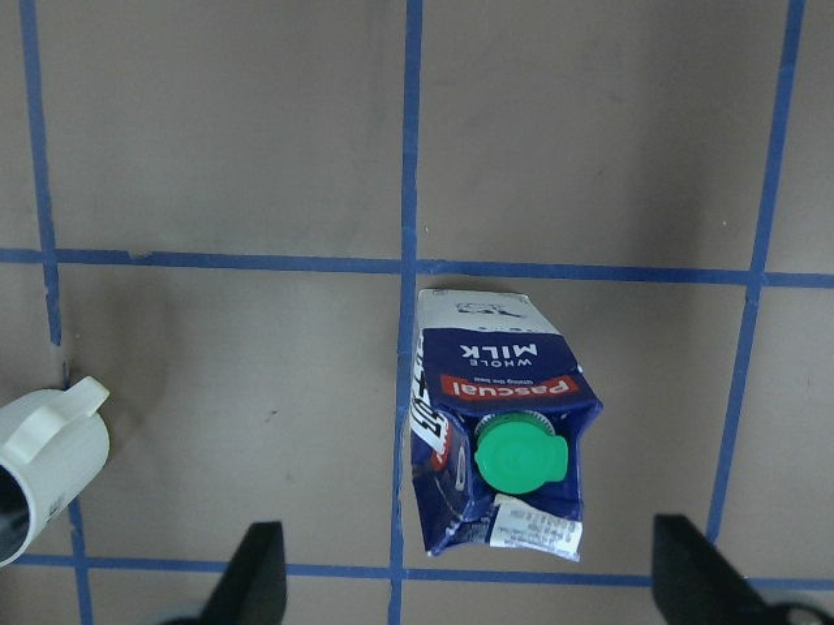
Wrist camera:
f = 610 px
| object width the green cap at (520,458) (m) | 0.036 |
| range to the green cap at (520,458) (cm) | 23.4 |
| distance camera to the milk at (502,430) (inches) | 9.2 |
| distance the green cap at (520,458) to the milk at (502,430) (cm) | 1.4 |
